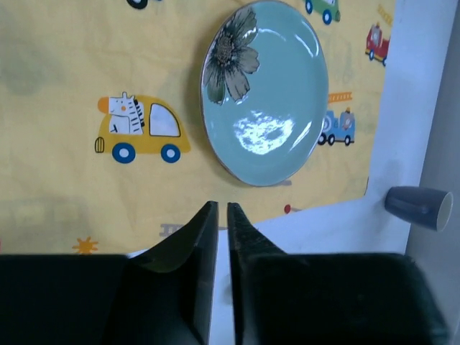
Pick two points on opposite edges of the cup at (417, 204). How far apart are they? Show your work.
Real span ≈ 7.3 cm
Endpoints: (414, 223), (421, 187)
Span in pixels = sqrt((421 - 414)^2 + (223 - 187)^2) = 37 px
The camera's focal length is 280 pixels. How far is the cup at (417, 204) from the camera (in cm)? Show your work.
Distance from the camera = focal length * real span / span in pixels = 280 * 7.3 / 37 = 55.2 cm
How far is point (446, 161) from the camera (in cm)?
71.0
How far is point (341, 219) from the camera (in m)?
0.501
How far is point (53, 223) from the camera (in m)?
0.221
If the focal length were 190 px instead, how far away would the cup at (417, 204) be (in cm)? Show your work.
Distance from the camera = focal length * real span / span in pixels = 190 * 7.3 / 37 = 37.5 cm
